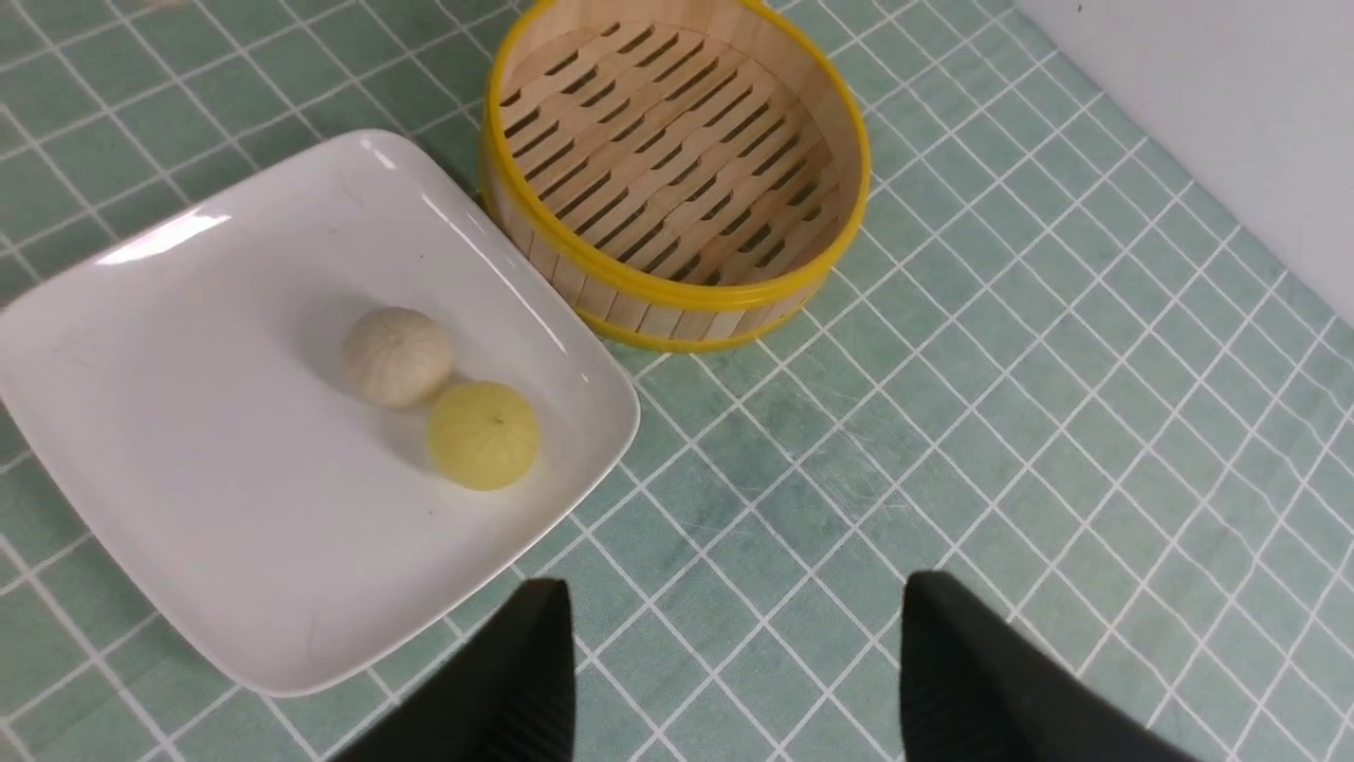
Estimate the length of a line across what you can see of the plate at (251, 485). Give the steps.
Physical span ~ 24.4 cm
Edges: (110, 552), (506, 239)
Span in the image = sqrt((506 - 110)**2 + (552 - 239)**2) = 505 px
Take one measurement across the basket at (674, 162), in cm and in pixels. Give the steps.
Physical span ~ 22.6 cm
Edges: (481, 175), (868, 175)
Span in the image = 868 - 481 = 387 px
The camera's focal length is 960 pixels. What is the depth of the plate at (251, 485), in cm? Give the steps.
Depth = focal length * physical span / span in the image = 960 * 24.4 / 505 = 46.4 cm
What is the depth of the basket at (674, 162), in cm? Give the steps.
Depth = focal length * physical span / span in the image = 960 * 22.6 / 387 = 56.1 cm
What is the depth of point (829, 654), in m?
0.51
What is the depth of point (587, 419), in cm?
51.4
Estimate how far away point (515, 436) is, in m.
0.47
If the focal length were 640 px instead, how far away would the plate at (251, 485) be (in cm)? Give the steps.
Depth = focal length * physical span / span in the image = 640 * 24.4 / 505 = 30.9 cm
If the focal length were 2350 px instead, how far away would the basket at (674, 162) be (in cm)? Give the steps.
Depth = focal length * physical span / span in the image = 2350 * 22.6 / 387 = 137.2 cm
